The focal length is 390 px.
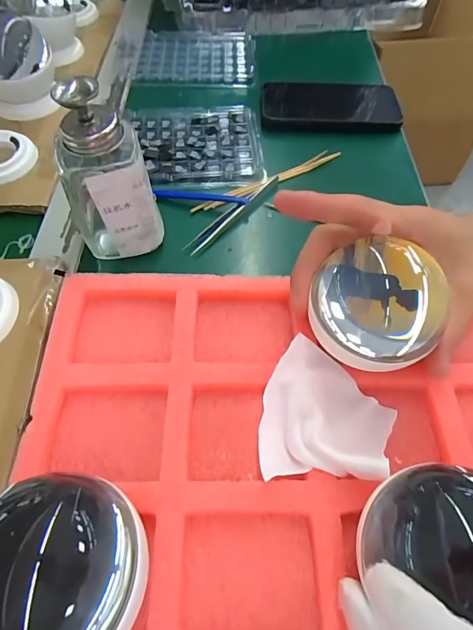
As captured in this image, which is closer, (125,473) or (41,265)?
(125,473)

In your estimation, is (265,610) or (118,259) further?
(118,259)

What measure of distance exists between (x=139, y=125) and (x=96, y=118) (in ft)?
0.576

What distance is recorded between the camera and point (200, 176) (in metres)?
0.358

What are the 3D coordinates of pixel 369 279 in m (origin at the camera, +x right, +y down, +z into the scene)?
(0.088, -0.023, 0.257)

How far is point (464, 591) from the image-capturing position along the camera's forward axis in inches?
5.55

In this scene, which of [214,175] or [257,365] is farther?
[214,175]

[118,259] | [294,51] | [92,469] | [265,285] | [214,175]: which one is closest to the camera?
[92,469]

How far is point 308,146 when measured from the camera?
16.35 inches

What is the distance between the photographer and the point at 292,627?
18.1cm

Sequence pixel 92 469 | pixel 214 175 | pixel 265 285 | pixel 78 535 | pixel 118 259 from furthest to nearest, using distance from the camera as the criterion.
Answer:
pixel 214 175, pixel 118 259, pixel 265 285, pixel 92 469, pixel 78 535

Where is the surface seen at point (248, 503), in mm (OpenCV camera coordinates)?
(6, 98, 200)

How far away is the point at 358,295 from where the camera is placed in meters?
0.261

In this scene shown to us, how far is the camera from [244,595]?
0.186m

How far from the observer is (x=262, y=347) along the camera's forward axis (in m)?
0.255

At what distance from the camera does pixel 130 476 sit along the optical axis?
212 millimetres

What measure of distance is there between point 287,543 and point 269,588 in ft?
0.071

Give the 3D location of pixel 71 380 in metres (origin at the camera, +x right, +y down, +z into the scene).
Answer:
(-0.100, 0.040, 0.234)

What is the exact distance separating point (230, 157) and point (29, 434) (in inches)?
11.46

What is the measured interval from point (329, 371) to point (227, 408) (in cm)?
6.6

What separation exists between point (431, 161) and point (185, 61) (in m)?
1.200

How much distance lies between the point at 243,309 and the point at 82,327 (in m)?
0.109

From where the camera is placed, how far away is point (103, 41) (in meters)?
0.508
